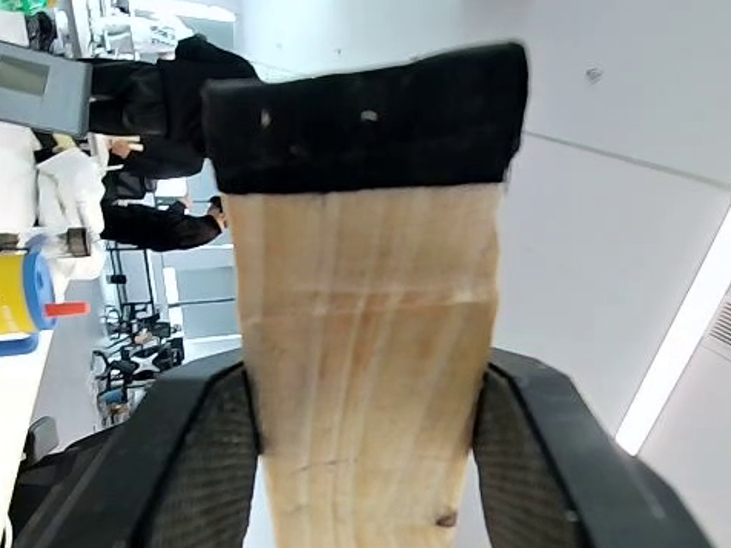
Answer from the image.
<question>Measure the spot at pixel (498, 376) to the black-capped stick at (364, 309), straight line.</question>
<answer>~2.5 cm</answer>
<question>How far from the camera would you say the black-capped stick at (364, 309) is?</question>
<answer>~7.5 cm</answer>
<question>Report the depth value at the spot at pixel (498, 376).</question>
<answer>~7.5 cm</answer>
